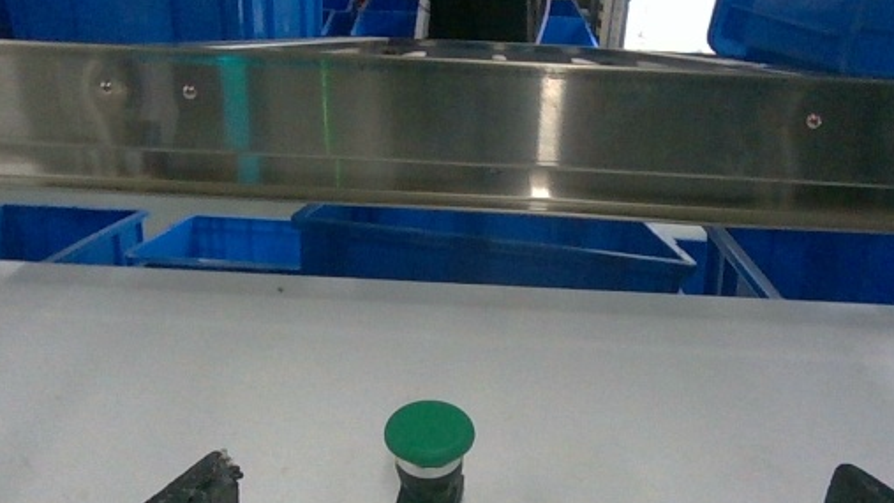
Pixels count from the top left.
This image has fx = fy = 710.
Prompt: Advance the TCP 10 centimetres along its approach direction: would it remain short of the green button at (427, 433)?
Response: Yes

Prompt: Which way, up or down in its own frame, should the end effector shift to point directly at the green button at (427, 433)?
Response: Down

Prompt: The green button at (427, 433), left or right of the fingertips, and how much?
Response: Left by 0.027 metres

